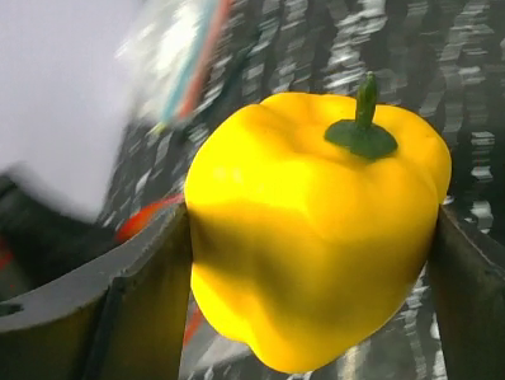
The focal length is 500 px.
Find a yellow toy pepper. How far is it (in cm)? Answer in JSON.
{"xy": [312, 202], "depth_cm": 12.0}
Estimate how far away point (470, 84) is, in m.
0.478
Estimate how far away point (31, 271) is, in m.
0.264
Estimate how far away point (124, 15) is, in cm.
96.3
